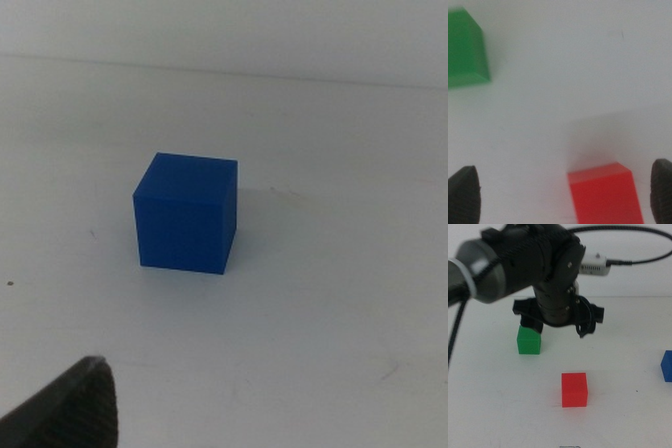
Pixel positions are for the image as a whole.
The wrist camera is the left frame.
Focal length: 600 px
Q: Side of the blue cube at [185, 213] with respect to the end effector: left or right?
A: left
Q: how far ahead of the gripper tips is the blue cube at [185, 213] along its axis
Roughly is fine.
A: 224 mm
